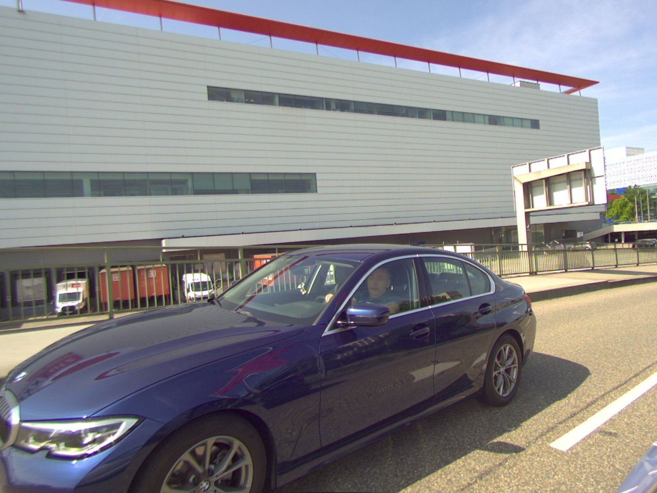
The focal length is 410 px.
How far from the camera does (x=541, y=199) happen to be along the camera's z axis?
16.4m

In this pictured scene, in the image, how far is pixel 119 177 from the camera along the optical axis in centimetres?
4176

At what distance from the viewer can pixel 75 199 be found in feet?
131

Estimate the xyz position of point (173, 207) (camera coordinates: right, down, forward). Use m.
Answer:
(-16.47, -3.99, 43.81)

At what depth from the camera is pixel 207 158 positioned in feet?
149

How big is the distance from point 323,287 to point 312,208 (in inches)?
1843

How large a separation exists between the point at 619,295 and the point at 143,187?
42.4 m

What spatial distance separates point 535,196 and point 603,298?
7.17 metres

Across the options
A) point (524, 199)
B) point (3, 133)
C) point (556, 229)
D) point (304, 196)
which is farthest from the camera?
point (556, 229)

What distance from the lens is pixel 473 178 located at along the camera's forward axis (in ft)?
205

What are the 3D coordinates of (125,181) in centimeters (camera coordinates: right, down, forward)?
(-2064, -632, 4198)

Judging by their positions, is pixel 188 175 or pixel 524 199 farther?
pixel 188 175

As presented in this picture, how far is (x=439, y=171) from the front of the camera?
196 feet

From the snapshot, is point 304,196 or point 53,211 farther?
point 304,196

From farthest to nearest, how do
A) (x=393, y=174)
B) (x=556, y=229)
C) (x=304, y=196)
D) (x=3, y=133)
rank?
(x=556, y=229) > (x=393, y=174) > (x=304, y=196) > (x=3, y=133)

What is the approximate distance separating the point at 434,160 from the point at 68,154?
148 ft

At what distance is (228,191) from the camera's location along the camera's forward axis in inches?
1821

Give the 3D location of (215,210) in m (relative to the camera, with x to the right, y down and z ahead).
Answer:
(-12.56, -3.84, 45.65)

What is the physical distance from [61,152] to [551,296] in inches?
1729

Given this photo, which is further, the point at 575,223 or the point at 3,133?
the point at 575,223

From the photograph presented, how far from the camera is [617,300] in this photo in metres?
10.1

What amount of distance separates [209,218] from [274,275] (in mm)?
43381

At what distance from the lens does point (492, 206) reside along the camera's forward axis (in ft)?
211
